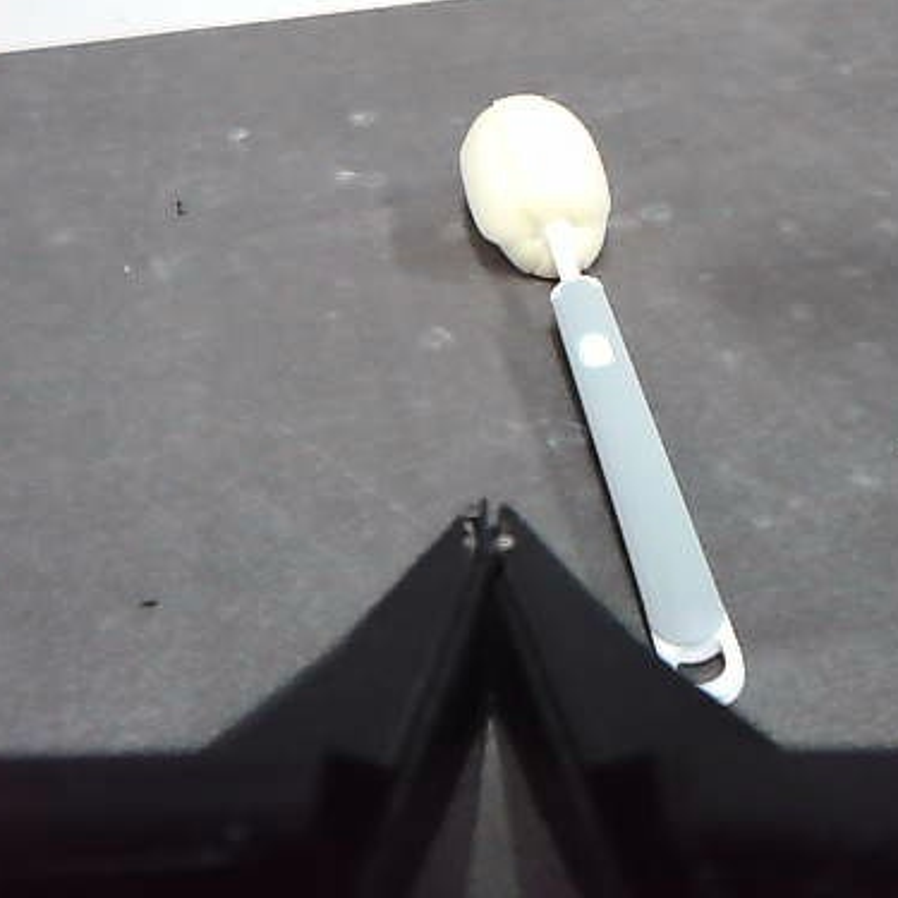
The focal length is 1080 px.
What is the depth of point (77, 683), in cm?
26.6
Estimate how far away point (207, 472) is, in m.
0.33
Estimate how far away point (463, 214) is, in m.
0.47
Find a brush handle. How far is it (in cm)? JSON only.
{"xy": [690, 628], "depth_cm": 25.5}
